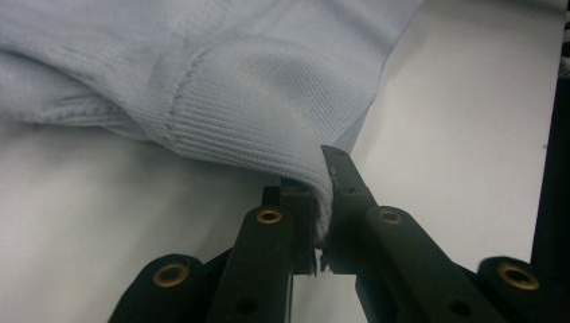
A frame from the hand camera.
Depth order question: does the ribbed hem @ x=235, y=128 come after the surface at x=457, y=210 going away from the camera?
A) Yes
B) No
B
